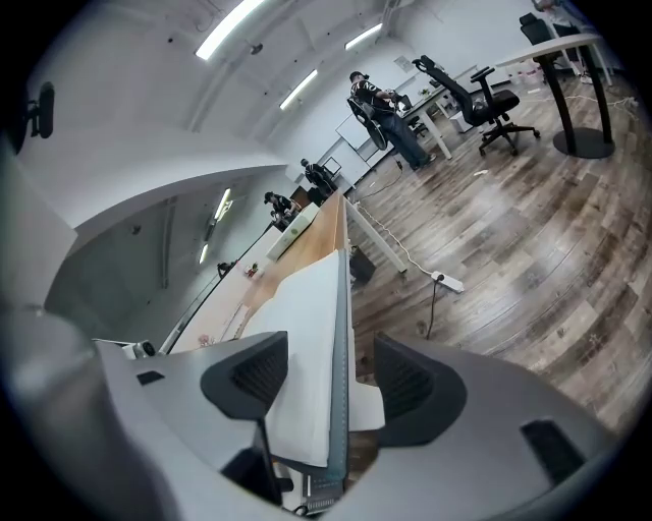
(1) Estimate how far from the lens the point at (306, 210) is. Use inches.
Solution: That's 28 in.
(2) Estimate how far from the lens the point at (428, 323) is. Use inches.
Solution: That's 28 in.
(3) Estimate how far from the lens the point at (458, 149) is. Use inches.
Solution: That's 55 in.
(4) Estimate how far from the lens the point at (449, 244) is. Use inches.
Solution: That's 35 in.
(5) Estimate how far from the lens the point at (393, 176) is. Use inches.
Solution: That's 101 in.
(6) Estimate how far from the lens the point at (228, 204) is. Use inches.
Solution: That's 168 in.
